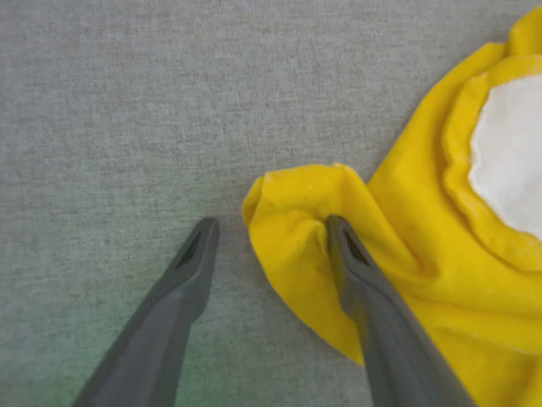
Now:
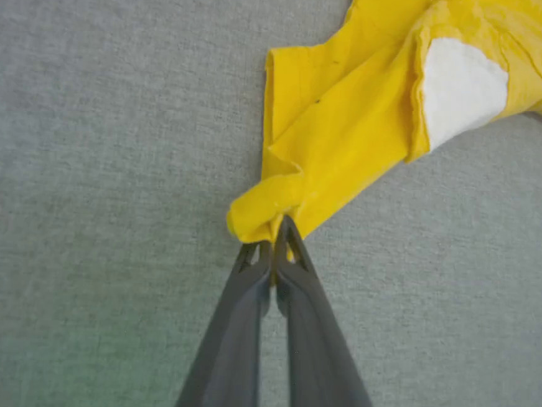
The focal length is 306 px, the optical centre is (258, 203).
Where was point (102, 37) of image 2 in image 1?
out of view
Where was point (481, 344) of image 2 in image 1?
out of view
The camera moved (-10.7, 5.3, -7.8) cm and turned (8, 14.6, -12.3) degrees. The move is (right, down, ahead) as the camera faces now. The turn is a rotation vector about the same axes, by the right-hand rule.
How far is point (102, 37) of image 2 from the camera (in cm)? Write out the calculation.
Match in image 1: out of view, so can't triangulate
Estimated depth ≈ 12.0 cm
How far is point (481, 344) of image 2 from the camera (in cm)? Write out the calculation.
Match in image 1: out of view, so can't triangulate
Estimated depth ≈ 16.0 cm
